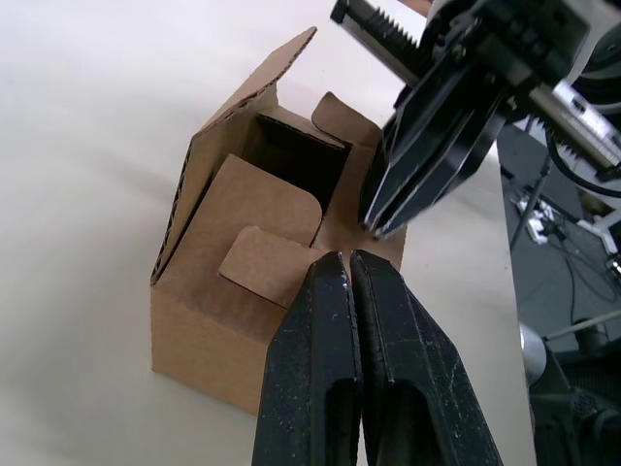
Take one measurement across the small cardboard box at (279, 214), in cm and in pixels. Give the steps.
True size ~ 10.7 cm
Endpoints: (152, 347), (370, 122)
Apparent size = sqrt((370 - 152)**2 + (347 - 122)**2) = 313 px
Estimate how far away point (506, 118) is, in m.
0.131
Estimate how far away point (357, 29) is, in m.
0.150
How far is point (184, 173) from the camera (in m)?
0.093
